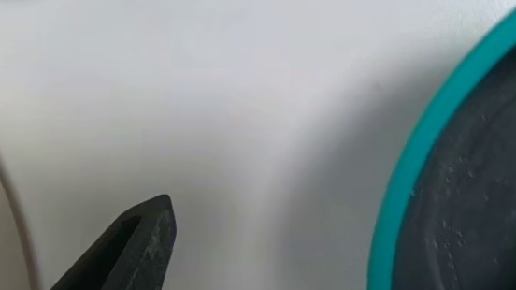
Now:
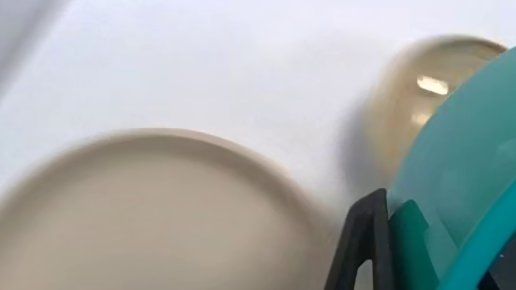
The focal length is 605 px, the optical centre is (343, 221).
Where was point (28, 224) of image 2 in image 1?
out of view
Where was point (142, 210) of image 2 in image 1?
out of view
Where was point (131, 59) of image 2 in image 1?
out of view
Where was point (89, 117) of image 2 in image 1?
out of view
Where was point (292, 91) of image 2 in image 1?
out of view
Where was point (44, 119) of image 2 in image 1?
out of view
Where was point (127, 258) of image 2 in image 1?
out of view
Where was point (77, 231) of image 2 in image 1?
out of view
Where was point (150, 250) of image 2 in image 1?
out of view
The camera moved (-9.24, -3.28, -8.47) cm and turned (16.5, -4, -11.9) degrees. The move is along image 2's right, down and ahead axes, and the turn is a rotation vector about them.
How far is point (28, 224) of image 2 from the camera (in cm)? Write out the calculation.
Same point in image 1: out of view, so can't triangulate
Depth by eye ≈ 29.6 cm
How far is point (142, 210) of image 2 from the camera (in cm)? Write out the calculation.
Same point in image 1: out of view, so can't triangulate
Depth by eye ≈ 29.3 cm
